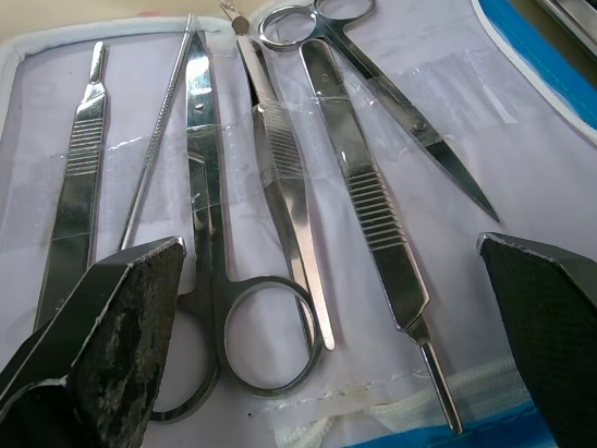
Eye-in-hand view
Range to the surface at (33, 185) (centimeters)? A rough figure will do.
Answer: approximately 12 centimeters
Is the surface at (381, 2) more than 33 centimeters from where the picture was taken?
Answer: no
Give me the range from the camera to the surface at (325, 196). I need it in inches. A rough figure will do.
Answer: approximately 4 inches
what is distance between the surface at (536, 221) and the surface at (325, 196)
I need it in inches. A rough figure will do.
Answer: approximately 2 inches
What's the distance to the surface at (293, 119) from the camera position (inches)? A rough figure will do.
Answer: approximately 5 inches
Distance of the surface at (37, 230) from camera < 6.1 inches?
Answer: yes
